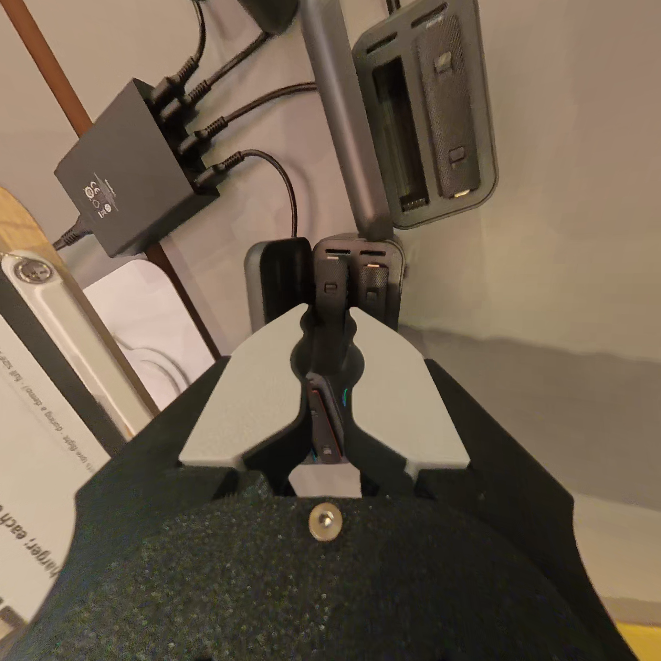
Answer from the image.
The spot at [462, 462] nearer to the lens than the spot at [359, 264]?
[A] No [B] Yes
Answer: B
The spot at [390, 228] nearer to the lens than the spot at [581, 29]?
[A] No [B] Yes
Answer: B
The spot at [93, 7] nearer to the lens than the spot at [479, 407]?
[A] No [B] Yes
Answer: A
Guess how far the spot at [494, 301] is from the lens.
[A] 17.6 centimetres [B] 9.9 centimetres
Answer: A
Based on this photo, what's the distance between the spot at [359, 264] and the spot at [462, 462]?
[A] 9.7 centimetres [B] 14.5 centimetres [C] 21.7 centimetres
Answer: A
